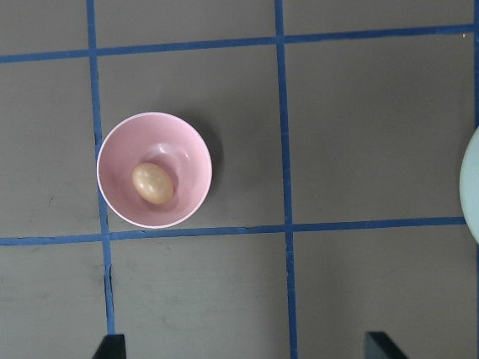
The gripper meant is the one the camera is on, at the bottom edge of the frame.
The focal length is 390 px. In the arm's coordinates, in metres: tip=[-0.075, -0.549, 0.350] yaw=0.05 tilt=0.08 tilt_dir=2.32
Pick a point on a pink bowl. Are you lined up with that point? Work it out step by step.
Pink bowl: pixel (156, 138)
Spot straight below the gripper: (236, 235)
Offset right in the image ≈ -0.099 m
Offset up in the image ≈ 0.126 m
Image right, in the arm's axes = (cos(yaw), sin(yaw)) = (cos(0.05), sin(0.05)) = (0.999, 0.050)
Image up, in the arm's axes = (-sin(yaw), cos(yaw)) = (-0.050, 0.999)
Move = offset right × image right + offset up × image up = -0.099 × (0.999, 0.050) + 0.126 × (-0.050, 0.999) = (-0.105, 0.121) m
New position = tip + move = (-0.075, -0.549) + (-0.105, 0.121) = (-0.180, -0.428) m
Length of the move = √((-0.105)² + 0.121²) = 0.160 m
Lined up (within 0.02 m)? 0.160 ≥ 0.02, so no
